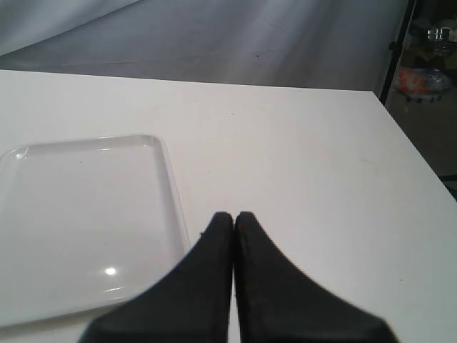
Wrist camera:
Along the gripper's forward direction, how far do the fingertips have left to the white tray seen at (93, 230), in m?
Approx. 0.207 metres

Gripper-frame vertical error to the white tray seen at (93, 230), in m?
0.118 metres down

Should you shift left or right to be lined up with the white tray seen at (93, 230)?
Left

